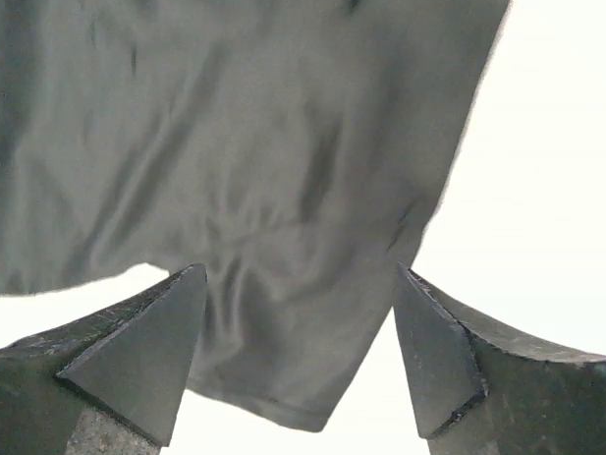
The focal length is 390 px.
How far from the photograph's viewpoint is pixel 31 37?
231 mm

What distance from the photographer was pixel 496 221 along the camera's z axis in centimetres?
21.5

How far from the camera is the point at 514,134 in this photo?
0.20 m

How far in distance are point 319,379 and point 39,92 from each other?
0.840 ft

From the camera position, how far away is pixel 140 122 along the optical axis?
23.4cm

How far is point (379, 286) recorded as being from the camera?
0.24 m

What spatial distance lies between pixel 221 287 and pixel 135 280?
0.206ft

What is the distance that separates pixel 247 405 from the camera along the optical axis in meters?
0.28

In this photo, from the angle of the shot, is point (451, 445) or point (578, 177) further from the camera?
point (578, 177)

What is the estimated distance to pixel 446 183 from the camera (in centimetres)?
21.4

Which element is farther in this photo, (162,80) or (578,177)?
(162,80)

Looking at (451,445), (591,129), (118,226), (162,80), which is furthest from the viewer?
(118,226)

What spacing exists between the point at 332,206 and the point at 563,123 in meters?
0.13

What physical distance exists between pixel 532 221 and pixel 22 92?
1.034ft

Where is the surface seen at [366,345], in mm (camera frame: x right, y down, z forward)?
(41, 76, 249)

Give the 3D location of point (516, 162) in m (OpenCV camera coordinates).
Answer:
(0.115, -0.035, 0.205)

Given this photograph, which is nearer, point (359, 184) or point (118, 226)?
point (359, 184)

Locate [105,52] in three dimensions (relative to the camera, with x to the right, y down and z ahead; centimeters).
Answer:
(-11.6, -10.3, 22.7)

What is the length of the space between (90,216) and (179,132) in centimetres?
8.3

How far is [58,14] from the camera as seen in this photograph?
22.6cm

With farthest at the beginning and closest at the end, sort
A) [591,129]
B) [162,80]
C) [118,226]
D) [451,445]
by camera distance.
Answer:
[118,226] → [162,80] → [591,129] → [451,445]

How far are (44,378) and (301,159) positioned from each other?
0.18 metres

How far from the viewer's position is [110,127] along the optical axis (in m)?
0.24
